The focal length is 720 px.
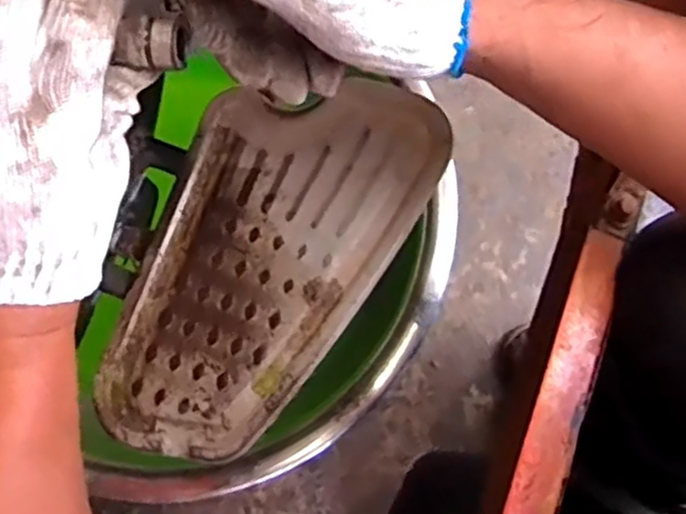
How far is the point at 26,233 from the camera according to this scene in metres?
0.271

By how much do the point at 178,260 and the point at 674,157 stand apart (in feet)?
1.149

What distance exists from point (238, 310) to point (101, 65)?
0.901 feet

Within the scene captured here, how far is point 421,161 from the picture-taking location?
51.5cm

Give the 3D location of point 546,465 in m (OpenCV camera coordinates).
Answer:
(0.110, 0.114, 0.393)

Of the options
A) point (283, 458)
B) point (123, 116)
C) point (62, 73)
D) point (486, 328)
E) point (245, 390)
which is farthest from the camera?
point (486, 328)

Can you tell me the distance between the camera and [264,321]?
1.699ft

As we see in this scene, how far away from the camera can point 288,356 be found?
20.28 inches

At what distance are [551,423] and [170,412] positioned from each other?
0.268m

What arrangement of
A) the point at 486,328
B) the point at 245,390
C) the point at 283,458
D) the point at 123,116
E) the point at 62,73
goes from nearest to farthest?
the point at 62,73 < the point at 123,116 < the point at 245,390 < the point at 283,458 < the point at 486,328

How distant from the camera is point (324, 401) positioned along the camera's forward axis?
2.209ft

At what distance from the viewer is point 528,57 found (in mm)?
290

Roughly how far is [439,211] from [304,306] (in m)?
0.231

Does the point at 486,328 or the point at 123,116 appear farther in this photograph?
the point at 486,328

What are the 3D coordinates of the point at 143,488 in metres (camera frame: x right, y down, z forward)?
(-0.182, 0.212, 0.648)

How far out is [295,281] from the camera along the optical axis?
51.9cm

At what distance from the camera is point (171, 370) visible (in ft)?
1.701

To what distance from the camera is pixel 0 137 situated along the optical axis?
25.5 cm

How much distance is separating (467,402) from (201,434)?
399 millimetres

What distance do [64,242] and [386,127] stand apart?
28.7 cm

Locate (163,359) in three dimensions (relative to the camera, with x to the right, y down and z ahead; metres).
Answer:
(-0.132, 0.076, 0.522)

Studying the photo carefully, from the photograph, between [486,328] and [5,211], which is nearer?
[5,211]

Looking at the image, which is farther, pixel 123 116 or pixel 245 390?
pixel 245 390
